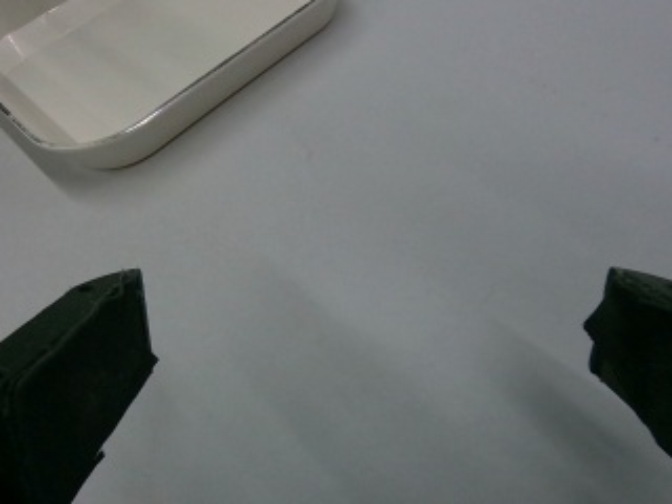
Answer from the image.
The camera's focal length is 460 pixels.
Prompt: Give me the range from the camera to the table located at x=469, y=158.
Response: Roughly 15.1 cm.

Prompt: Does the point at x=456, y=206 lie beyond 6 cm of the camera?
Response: Yes.

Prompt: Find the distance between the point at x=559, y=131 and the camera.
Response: Roughly 15.3 cm.

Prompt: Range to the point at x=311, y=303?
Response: Roughly 12.9 cm.

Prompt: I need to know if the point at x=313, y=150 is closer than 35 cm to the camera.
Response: Yes.

